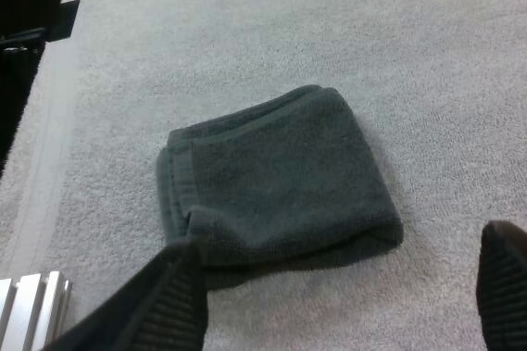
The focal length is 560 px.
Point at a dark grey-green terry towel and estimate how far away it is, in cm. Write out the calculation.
Position in the image: (272, 184)
Edge pixels: (165, 230), (372, 159)
Apparent size = √((372 − 165)² + (230 − 159)²) = 219 px
Real size ≈ 14.6 cm
Distance from the camera = focal length × real size / apparent size = 560 × 14.6 / 219 = 37.3 cm
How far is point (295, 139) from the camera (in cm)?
40.9
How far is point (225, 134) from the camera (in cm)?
40.8
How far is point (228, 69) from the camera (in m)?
0.52
